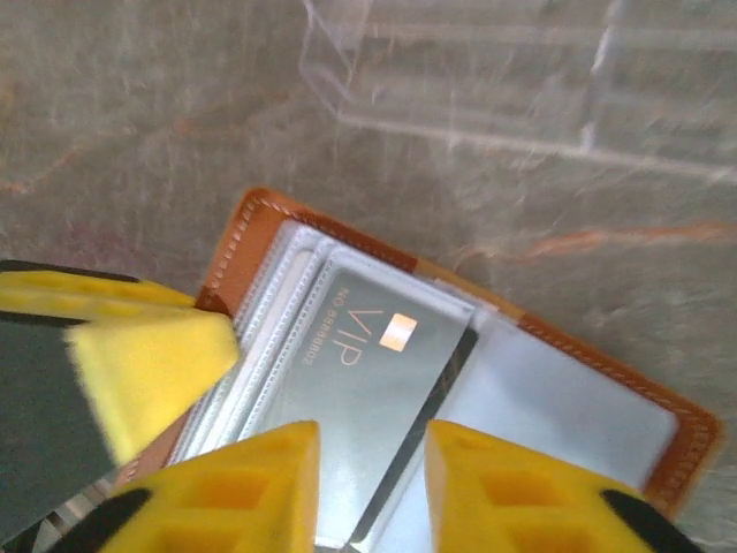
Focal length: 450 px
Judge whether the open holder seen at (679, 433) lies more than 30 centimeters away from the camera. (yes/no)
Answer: No
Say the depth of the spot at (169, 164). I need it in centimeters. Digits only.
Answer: 23.5
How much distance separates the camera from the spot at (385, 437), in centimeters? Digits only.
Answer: 14.0
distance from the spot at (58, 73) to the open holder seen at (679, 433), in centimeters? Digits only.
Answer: 38.4
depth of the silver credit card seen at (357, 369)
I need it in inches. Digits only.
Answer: 5.3
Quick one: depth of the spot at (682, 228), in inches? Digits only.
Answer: 5.1
